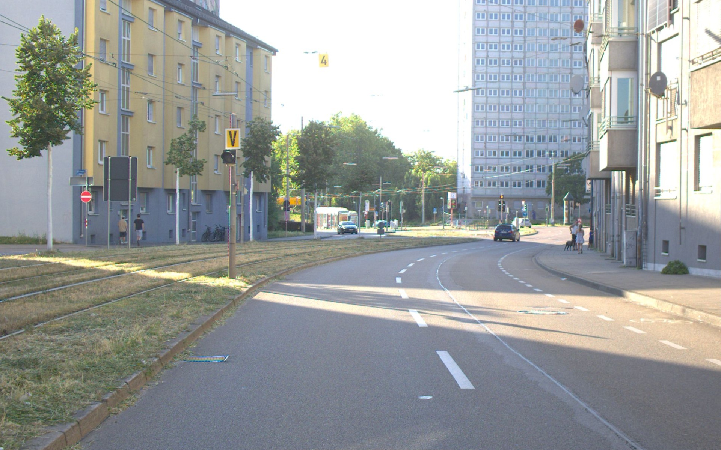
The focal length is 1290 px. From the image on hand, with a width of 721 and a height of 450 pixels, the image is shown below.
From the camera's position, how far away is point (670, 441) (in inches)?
334

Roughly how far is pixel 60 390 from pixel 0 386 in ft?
1.81

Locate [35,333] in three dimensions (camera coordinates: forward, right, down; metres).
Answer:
(14.48, -3.63, 1.26)

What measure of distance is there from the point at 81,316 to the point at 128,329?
201 cm

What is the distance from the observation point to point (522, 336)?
50.8ft

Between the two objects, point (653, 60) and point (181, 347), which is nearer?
point (181, 347)

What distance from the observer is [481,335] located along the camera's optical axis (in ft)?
51.1

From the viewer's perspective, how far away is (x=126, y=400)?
9652mm

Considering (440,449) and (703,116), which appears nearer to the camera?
(440,449)

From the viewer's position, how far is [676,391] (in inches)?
432

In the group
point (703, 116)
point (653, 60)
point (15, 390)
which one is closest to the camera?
point (15, 390)

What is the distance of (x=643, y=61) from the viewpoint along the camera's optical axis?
1553 inches

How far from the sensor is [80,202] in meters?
68.8

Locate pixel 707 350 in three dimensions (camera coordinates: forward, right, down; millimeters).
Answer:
(14381, 3907, 1441)

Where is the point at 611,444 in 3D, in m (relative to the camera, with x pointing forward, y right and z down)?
(8.36, 1.64, 1.45)

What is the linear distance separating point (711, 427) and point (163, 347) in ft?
18.8

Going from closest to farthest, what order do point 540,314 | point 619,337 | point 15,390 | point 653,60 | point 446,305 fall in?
point 15,390, point 619,337, point 540,314, point 446,305, point 653,60

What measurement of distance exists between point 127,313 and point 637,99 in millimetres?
28710

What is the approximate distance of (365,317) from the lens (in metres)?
18.2

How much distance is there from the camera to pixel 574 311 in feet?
64.9

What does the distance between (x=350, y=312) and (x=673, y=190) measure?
17975 millimetres

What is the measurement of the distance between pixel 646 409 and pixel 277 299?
11981 millimetres

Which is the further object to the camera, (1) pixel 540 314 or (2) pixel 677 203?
(2) pixel 677 203
